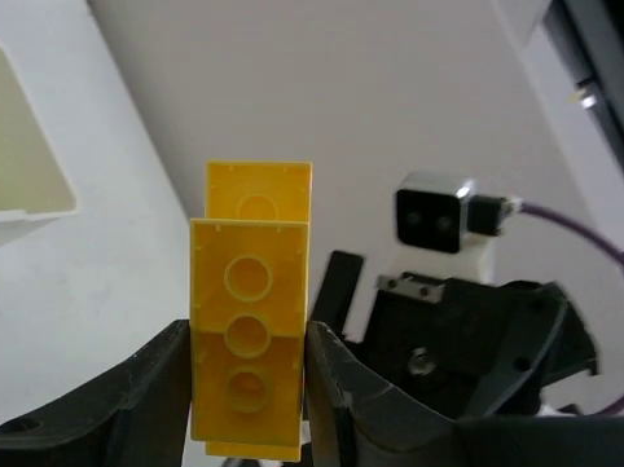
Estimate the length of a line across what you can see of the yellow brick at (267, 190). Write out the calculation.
True size ≈ 3.0 cm
Edge pixels: (206, 189), (309, 192)
Apparent size = √((309 - 206)² + (192 - 189)²) = 103 px
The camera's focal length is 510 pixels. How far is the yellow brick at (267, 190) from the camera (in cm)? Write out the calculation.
Distance = focal length × true size / apparent size = 510 × 3.0 / 103 = 14.9 cm
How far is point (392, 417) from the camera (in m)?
0.077
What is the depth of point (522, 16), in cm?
145.4
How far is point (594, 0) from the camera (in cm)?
361.9
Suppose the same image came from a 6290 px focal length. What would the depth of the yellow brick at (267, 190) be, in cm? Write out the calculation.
Distance = focal length × true size / apparent size = 6290 × 3.0 / 103 = 183.2 cm
